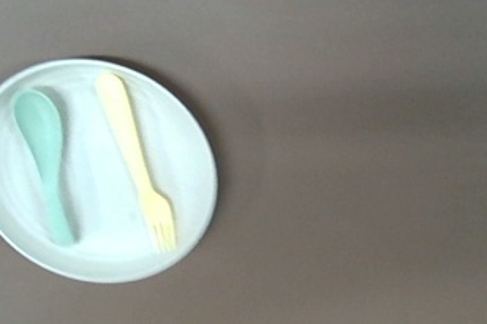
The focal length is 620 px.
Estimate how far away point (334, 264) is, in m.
0.562
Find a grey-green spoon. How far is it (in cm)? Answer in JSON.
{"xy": [35, 114], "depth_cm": 49.0}
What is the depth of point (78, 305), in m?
0.581
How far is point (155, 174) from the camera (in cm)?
51.9
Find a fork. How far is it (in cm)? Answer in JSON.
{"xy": [113, 95], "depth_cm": 48.5}
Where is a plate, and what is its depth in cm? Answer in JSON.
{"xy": [113, 250], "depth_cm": 55.2}
